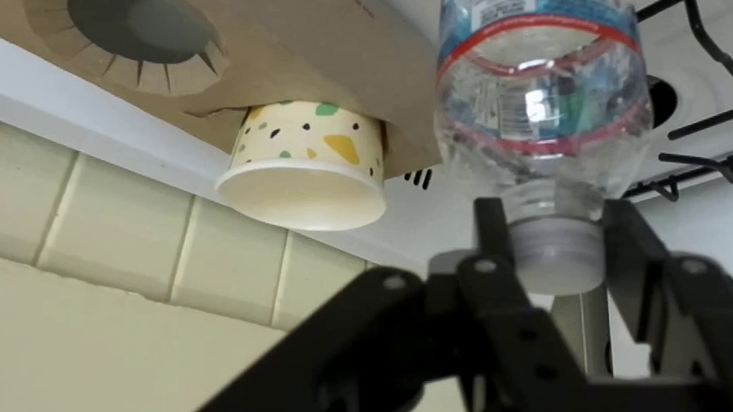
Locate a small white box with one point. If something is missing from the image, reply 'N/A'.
N/A
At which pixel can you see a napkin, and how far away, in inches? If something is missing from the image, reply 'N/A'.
N/A
